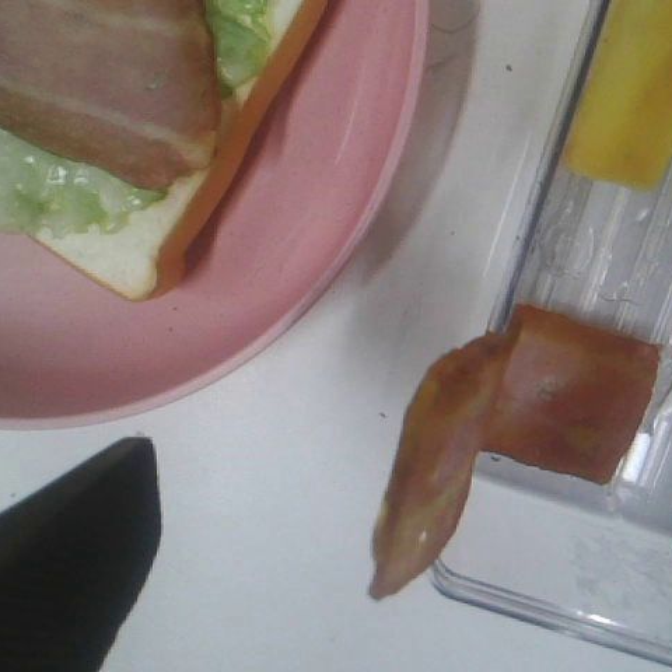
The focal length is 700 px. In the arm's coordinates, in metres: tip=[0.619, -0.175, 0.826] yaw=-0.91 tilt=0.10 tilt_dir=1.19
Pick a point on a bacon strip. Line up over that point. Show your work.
Bacon strip: at (107, 83)
Going straight down, the gripper lands at: (424, 492)
Gap right in the picture ≈ -0.075 m
Gap up in the picture ≈ 0.068 m
Picture right, in the arm's axes = (cos(yaw), sin(yaw)) = (cos(-0.91), sin(-0.91)) = (0.614, -0.790)
Picture up, in the arm's axes = (-sin(yaw), cos(yaw)) = (0.790, 0.614)
Move = gap right * picture right + gap up * picture up = -0.075 * (0.614, -0.790) + 0.068 * (0.790, 0.614) = (0.008, 0.101) m
Goal = tip + move = (0.619, -0.175) + (0.008, 0.101) = (0.627, -0.074) m
Distance to move = sqrt(0.008^2 + 0.101^2) = 0.101 m
Already lined up (within 0.02 m)? 0.101 >= 0.02, so no
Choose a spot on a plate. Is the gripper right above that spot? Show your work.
Plate: at (69, 356)
Going straight down, the gripper lands at: (424, 492)
Gap right in the picture ≈ -0.099 m
Gap up in the picture ≈ -0.003 m
Picture right, in the arm's axes = (cos(yaw), sin(yaw)) = (cos(-0.91), sin(-0.91)) = (0.614, -0.790)
Picture up, in the arm's axes = (-sin(yaw), cos(yaw)) = (0.790, 0.614)
Move = gap right * picture right + gap up * picture up = -0.099 * (0.614, -0.790) + (-0.003) * (0.790, 0.614) = (-0.063, 0.076) m
Goal = tip + move = (0.619, -0.175) + (-0.063, 0.076) = (0.556, -0.099) m
Distance to move = sqrt((-0.063)^2 + 0.076^2) = 0.099 m
Lined up (within 0.02 m)? 0.099 >= 0.02, so no
